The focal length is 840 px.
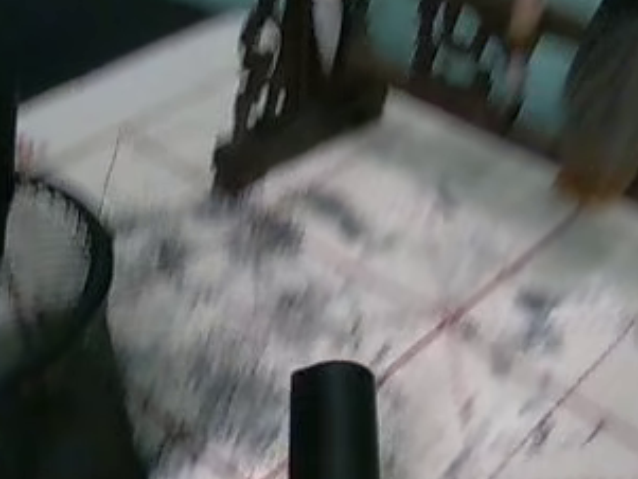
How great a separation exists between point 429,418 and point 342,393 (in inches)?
3.82

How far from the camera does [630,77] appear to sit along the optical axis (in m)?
0.25

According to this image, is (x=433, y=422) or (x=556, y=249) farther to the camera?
(x=556, y=249)

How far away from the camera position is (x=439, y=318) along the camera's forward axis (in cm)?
29.1

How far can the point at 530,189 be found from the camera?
1.137ft

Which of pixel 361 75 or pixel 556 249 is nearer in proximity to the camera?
pixel 556 249

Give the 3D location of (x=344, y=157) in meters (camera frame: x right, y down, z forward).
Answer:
(0.011, -0.035, 0.362)

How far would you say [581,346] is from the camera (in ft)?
0.93

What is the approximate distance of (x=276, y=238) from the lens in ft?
1.06

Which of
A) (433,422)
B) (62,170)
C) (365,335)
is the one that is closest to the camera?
(433,422)

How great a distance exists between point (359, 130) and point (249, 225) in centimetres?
8.0

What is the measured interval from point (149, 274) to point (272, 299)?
1.87 inches

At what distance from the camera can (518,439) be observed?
0.25 meters

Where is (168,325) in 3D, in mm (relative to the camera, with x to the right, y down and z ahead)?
(-52, 30, 288)

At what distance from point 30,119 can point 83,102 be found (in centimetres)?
2.6

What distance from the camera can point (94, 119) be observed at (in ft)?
1.26

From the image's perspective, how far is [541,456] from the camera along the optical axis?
25.0 centimetres

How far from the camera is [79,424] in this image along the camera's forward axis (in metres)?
0.19

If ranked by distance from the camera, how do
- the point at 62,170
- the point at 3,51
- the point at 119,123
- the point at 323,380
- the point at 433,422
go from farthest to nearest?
the point at 3,51 > the point at 119,123 > the point at 62,170 > the point at 433,422 > the point at 323,380

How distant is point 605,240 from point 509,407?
0.09 meters

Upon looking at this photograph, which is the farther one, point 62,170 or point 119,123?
point 119,123

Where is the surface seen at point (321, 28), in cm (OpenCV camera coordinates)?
(0.1, -8.5, 34.0)
